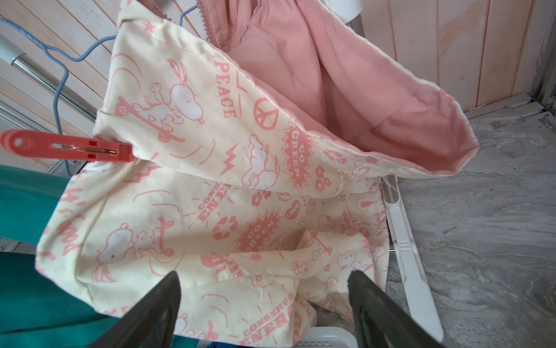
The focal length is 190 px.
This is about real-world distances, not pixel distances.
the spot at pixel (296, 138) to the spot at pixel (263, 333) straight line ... 185 mm
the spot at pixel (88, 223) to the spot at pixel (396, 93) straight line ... 253 mm
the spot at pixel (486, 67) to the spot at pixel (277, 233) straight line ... 505 mm
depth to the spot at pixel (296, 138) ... 225 mm
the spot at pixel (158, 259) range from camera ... 148 mm
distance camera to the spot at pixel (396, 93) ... 165 mm
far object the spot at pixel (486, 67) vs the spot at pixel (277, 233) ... The spot at pixel (486, 67)
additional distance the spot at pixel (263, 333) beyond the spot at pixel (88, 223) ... 45 mm
